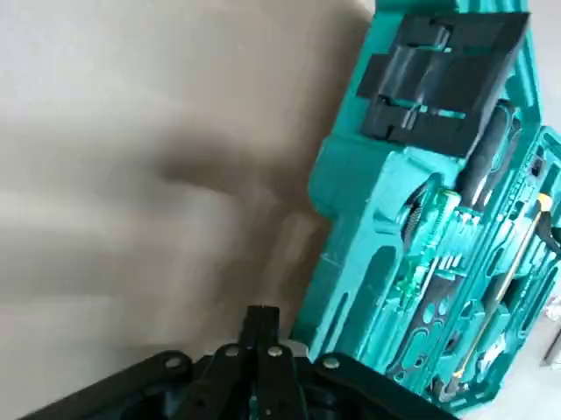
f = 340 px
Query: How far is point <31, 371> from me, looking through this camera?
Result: About 173 millimetres.
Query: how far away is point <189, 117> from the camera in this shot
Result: About 172 millimetres from the camera.
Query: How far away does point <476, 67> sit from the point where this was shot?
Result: Roughly 135 millimetres.
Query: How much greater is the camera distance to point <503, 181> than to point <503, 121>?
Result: Around 40 millimetres deeper.
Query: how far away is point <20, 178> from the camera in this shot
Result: That's 144 millimetres.
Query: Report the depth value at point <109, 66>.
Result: It's 147 millimetres away.
